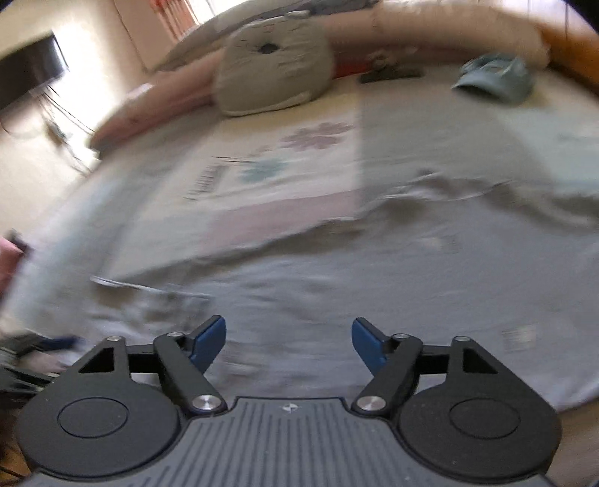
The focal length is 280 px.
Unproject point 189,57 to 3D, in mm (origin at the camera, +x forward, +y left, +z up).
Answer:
(773, 371, 727)

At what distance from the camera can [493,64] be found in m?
0.37

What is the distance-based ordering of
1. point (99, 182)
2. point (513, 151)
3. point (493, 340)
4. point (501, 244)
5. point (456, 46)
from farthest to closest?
1. point (99, 182)
2. point (456, 46)
3. point (513, 151)
4. point (501, 244)
5. point (493, 340)

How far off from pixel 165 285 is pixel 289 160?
236mm

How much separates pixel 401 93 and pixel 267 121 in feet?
0.91

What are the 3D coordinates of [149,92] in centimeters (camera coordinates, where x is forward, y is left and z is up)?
(82.9, 54.1, 63.0)

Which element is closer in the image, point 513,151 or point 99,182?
point 513,151

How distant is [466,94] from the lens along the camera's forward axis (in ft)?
1.26

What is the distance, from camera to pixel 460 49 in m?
0.51

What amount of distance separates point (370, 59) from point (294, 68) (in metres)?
0.19

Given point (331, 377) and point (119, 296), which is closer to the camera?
point (331, 377)

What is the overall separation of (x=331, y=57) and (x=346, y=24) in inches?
6.20

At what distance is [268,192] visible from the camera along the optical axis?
33.4 centimetres

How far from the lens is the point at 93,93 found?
1.43 m

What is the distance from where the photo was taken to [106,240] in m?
0.40

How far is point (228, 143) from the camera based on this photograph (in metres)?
0.49

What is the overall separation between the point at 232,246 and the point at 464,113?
0.40 m

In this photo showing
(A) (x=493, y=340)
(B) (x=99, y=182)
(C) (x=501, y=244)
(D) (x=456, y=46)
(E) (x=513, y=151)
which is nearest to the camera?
(A) (x=493, y=340)

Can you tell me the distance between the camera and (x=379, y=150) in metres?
0.32

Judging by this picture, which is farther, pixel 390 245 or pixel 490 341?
pixel 390 245

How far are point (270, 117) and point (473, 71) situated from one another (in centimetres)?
45.6

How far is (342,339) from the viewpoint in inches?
6.92

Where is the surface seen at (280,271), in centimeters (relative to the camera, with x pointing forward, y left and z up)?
(22.9, 0.9, -1.1)
